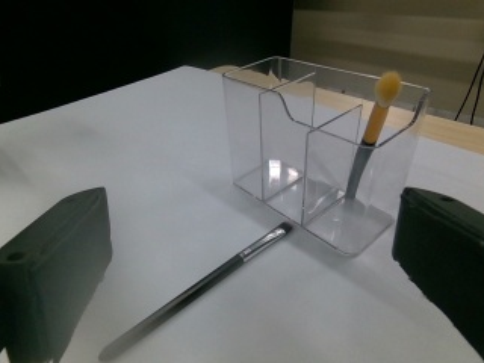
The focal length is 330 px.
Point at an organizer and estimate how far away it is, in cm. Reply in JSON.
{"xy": [298, 103], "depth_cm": 24.6}
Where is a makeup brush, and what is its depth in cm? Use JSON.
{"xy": [387, 86], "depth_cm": 12.7}
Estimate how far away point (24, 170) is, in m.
0.357
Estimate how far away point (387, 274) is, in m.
0.205
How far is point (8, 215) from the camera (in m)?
0.292
